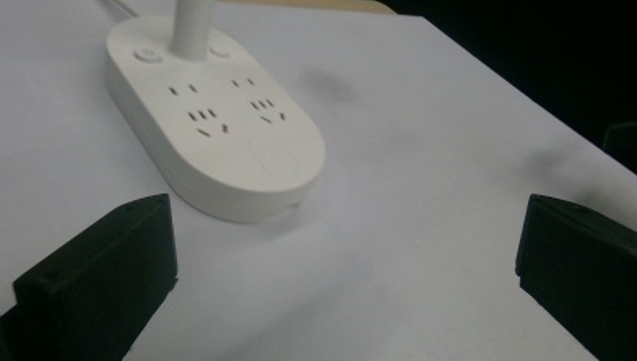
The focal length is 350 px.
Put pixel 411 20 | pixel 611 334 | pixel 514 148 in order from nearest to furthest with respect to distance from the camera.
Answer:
1. pixel 611 334
2. pixel 514 148
3. pixel 411 20

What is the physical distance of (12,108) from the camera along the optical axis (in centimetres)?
19.7

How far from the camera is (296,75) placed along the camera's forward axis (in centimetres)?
34.1

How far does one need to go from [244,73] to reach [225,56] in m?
0.021

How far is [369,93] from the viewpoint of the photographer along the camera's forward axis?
373mm

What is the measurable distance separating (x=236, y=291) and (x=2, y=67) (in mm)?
202

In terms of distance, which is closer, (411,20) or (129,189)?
(129,189)

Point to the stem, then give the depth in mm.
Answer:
(190, 18), 216 mm

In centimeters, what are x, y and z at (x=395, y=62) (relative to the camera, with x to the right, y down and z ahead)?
(9.9, -15.2, 45.6)

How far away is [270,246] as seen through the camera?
0.202 metres

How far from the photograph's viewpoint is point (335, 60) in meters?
0.393

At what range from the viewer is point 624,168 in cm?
50.4

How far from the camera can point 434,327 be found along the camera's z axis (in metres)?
0.208

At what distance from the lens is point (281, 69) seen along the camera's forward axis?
1.109 feet

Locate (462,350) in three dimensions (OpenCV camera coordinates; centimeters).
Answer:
(8.3, 9.9, 20.4)

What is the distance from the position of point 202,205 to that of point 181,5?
0.125 metres

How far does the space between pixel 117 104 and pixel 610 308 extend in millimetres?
253

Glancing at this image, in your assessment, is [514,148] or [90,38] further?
[514,148]
